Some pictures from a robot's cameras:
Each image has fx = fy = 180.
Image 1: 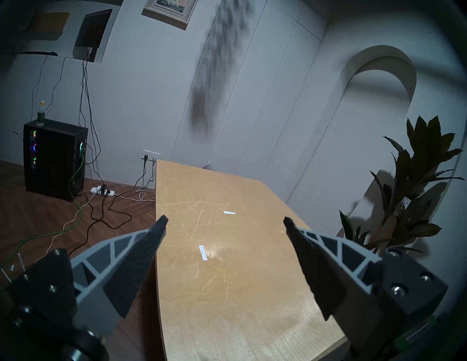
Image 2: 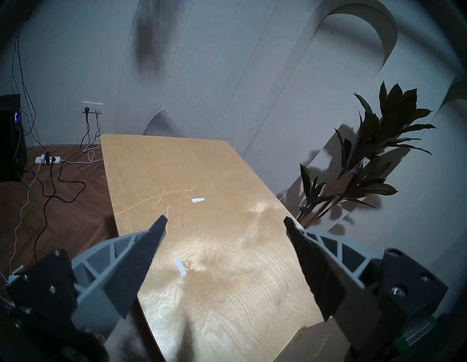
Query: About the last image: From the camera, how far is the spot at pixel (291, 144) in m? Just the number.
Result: 1.78
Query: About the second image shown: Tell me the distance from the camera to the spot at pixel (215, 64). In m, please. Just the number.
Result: 1.65
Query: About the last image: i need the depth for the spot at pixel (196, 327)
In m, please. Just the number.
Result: 0.30
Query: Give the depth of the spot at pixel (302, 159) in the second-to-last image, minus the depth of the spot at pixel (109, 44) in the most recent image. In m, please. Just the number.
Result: 0.88
